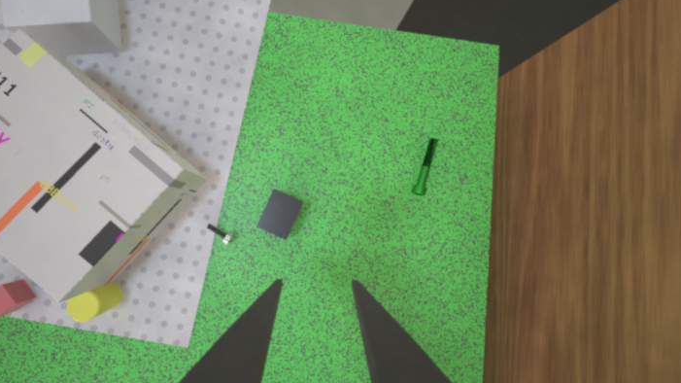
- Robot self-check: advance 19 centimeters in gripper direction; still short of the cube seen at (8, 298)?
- nope
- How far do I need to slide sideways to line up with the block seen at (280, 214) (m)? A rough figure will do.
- left: 0.04 meters
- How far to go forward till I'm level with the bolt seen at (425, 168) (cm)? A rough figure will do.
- 18 centimeters
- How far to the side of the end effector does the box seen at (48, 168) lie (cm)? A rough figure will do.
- left: 22 centimeters
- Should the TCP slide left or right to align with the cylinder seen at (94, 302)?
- left
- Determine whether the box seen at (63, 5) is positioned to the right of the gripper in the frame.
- nope
